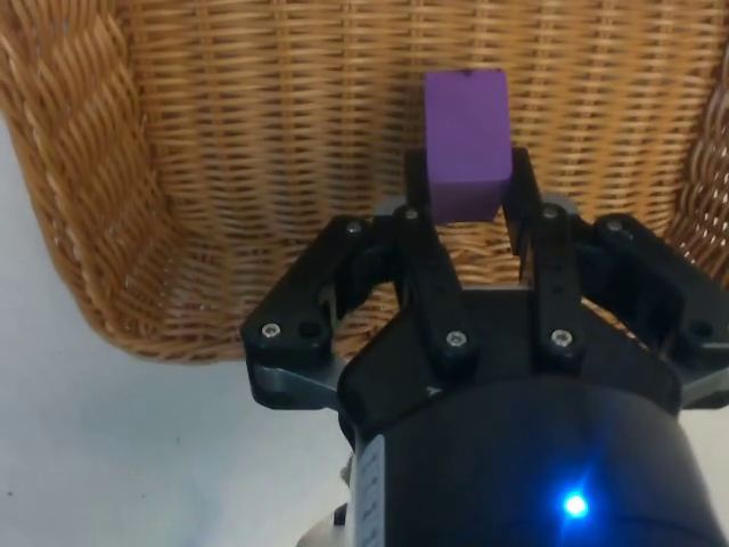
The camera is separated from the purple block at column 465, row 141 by 21.0 centimeters.
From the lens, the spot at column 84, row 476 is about 46.0 centimeters away.
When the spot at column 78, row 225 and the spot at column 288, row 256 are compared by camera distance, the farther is the spot at column 288, row 256.
